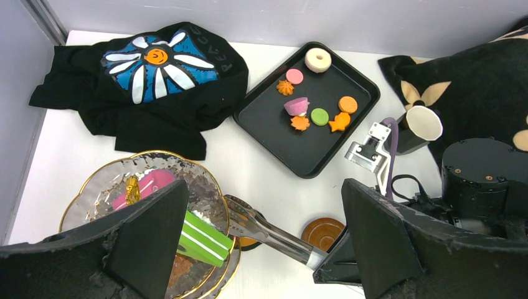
Q: Which item is narrower across in real life, the blue-white flower at 156,68 or the dark tray at 305,149?
A: The blue-white flower
Q: For moving the dark tray at 305,149 to the blue-white flower at 156,68, state the direction in the image: up or down.
A: Up
Q: In terms of the image's left and right, which way does the blue-white flower at 156,68 go to reach the dark tray at 305,149?
A: Right
Q: Which side of the image would the pink pastry at 296,107 move toward on its way to the blue-white flower at 156,68, the left or the right?
A: Left
